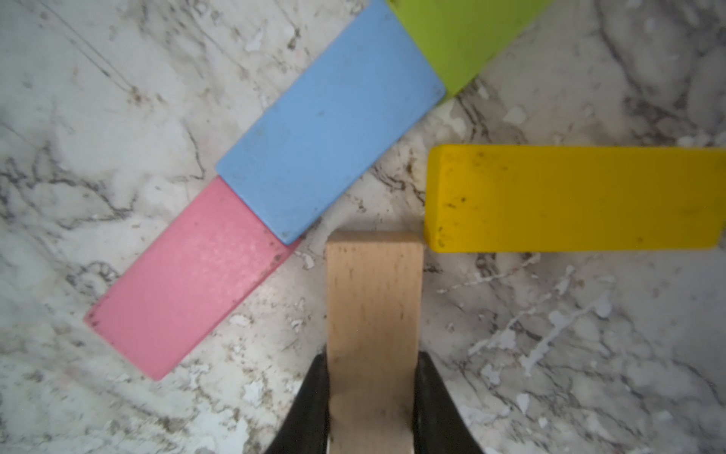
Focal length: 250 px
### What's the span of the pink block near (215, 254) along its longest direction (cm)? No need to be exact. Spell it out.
six centimetres

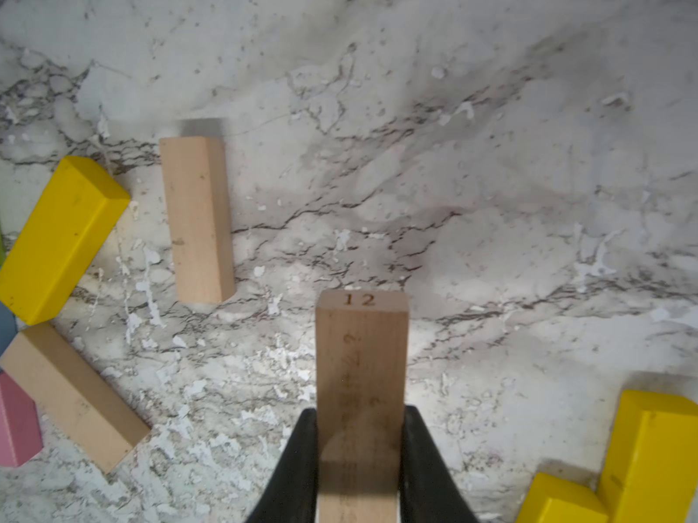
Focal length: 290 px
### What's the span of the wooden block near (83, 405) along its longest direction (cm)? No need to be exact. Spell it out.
nine centimetres

